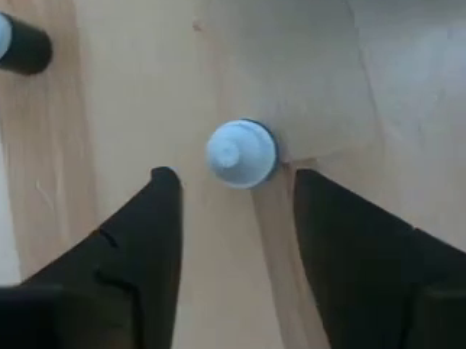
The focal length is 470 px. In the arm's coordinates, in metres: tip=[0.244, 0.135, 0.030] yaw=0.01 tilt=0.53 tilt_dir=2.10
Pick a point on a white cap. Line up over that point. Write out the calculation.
White cap: pixel (242, 158)
Going straight down, the gripper lands at: (244, 184)
Gap right in the picture ≈ 0.000 m
Gap up in the picture ≈ 0.006 m
Picture right, in the arm's axes = (cos(yaw), sin(yaw)) = (cos(0.01), sin(0.01)) = (1.000, 0.010)
Picture up, in the arm's axes = (-sin(yaw), cos(yaw)) = (-0.010, 1.000)
Move = gap right × picture right + gap up × picture up = 0.000 × (1.000, 0.010) + 0.006 × (-0.010, 1.000) = (0.000, 0.006) m
New position = tip + move = (0.244, 0.135) + (0.000, 0.006) = (0.244, 0.141) m
Length of the move = √(0.000² + 0.006²) = 0.006 m
Already lined up (within 0.02 m)? 0.006 < 0.02, so yes
